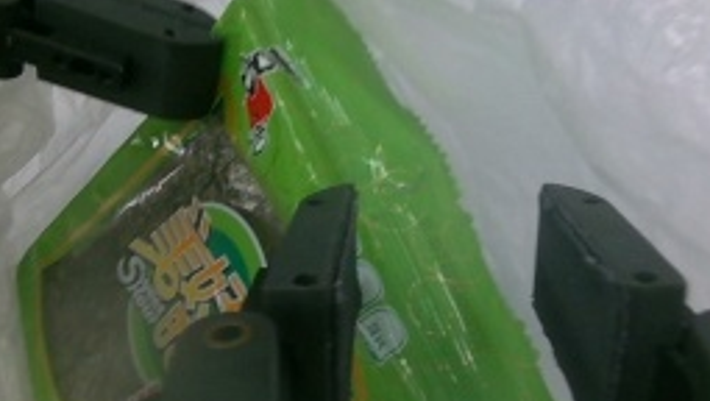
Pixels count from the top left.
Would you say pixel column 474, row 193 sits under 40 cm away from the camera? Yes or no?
Yes

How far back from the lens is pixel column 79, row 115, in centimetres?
About 29.5 cm

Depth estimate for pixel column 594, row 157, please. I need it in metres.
About 0.187 m

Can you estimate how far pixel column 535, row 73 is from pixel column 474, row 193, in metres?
About 0.052 m

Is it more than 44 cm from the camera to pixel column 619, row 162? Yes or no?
No

